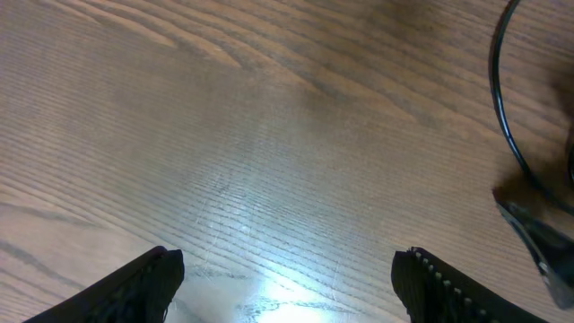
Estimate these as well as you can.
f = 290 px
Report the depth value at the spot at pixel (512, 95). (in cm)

24 centimetres

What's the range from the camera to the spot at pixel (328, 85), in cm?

25 centimetres

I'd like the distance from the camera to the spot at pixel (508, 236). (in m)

0.25 metres

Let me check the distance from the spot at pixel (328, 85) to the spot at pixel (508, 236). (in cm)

21 centimetres

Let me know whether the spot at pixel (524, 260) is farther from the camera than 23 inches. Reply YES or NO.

NO

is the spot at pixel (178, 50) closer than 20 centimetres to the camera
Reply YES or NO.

NO

